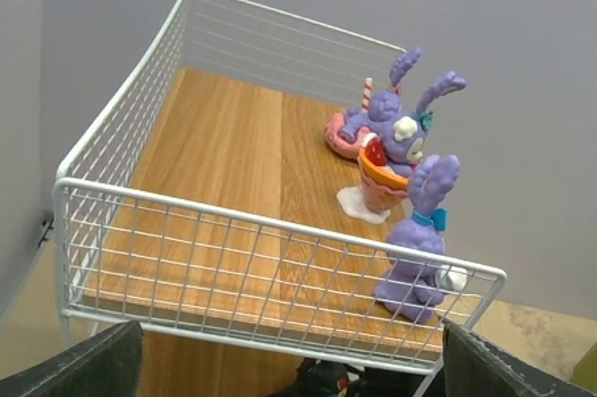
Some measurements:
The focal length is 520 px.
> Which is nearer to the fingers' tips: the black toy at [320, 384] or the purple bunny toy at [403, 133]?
closer: the purple bunny toy
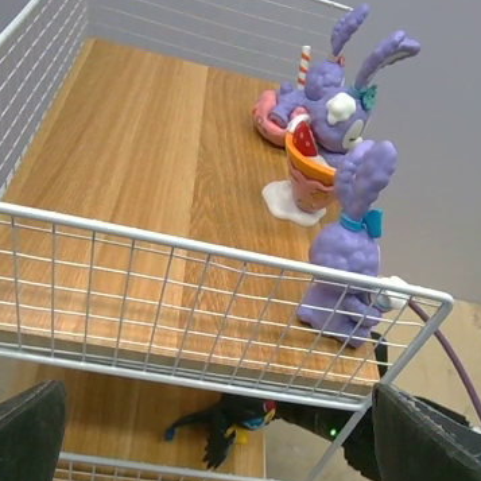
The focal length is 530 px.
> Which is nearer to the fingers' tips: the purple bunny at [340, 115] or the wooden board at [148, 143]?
closer: the purple bunny
